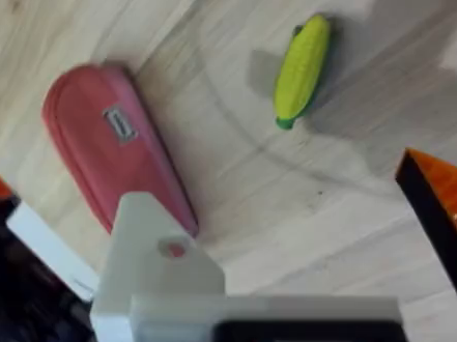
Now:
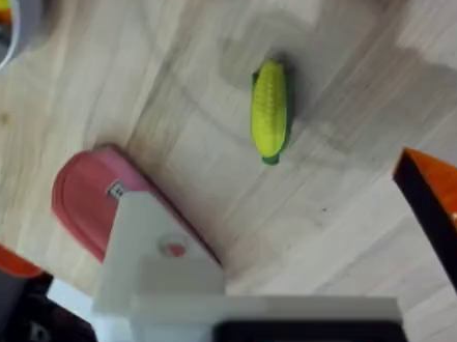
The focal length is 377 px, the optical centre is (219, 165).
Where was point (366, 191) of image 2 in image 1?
[372, 184]
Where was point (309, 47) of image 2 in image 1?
[364, 12]
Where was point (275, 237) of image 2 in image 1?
[262, 209]
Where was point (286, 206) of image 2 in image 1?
[284, 179]
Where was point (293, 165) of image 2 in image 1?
[306, 135]
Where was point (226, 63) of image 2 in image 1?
[271, 7]
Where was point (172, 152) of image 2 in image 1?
[184, 90]
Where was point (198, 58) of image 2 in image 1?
out of view
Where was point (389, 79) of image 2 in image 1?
[435, 69]
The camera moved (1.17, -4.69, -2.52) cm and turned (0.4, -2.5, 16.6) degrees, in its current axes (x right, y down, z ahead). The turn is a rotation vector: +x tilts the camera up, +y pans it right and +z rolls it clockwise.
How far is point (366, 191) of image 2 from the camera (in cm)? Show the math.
Match in image 1: (372, 184)
Lens distortion: small
Without the rotation = (372, 184) rotated by (-0.4, 2.5, -16.6) degrees = (391, 139)
Parallax in y = 139 - 191 = -52 px
Pixels from centre = 139 - 165 = -26 px
Depth = (focal length · move down - pixels from centre · move ahead) / parallax = (377 · (-4.69) - (-26) · (-2.52)) / (-52) = (-1768.13 - 65.52) / (-52) = -1833.65 / (-52) = 35.3 cm
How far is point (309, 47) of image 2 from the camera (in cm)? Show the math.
Match in image 1: (364, 12)
Lens distortion: small
Without the rotation = (364, 12) rotated by (-0.4, 2.5, -16.6) degrees = (332, -25)
Parallax in y = -25 - 47 = -72 px
Pixels from centre = -25 - 165 = -190 px
Depth = (focal length · move down - pixels from centre · move ahead) / parallax = (377 · (-4.69) - (-190) · (-2.52)) / (-72) = (-1768.13 - 478.8) / (-72) = -2246.93 / (-72) = 31.2 cm
